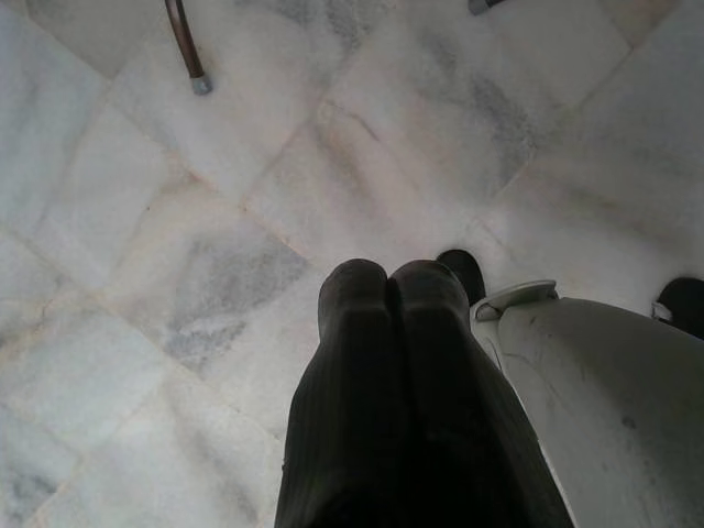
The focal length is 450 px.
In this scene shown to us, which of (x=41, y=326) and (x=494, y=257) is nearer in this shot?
(x=494, y=257)

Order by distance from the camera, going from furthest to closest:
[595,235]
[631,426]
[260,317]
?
1. [260,317]
2. [595,235]
3. [631,426]

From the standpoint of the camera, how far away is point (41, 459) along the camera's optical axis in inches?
27.67

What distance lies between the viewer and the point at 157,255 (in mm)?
658

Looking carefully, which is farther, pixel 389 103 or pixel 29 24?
pixel 29 24

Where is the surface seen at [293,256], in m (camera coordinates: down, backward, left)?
(-0.010, -0.633, 0.089)

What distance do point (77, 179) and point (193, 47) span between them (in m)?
0.272

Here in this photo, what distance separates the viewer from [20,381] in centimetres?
69.7

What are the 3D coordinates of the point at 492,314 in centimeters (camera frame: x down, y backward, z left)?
(3.4, -30.0, -9.2)

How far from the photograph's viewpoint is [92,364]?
2.238 ft

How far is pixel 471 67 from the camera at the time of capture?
587 millimetres

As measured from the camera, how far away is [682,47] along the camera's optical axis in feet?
1.835

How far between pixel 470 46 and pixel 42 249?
694mm

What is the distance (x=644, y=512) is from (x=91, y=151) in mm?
751

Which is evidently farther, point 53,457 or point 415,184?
point 53,457

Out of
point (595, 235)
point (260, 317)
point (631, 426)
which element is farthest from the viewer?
point (260, 317)

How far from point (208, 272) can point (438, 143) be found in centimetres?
37.4

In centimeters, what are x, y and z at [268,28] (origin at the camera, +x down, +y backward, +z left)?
(-32.8, -61.3, 12.1)

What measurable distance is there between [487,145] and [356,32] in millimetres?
235

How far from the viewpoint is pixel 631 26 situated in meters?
0.565

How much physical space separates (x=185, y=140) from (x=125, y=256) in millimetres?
197

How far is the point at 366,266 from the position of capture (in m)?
0.096

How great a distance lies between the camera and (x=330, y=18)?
604 mm
